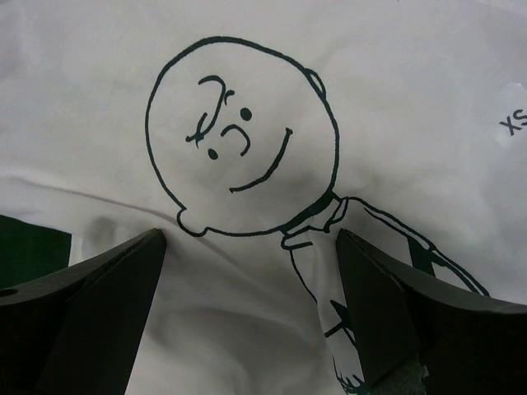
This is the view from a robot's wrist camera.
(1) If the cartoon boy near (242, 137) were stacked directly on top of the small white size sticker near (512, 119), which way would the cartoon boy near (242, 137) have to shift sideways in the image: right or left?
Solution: Right
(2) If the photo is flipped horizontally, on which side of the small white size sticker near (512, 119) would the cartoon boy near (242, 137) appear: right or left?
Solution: Right
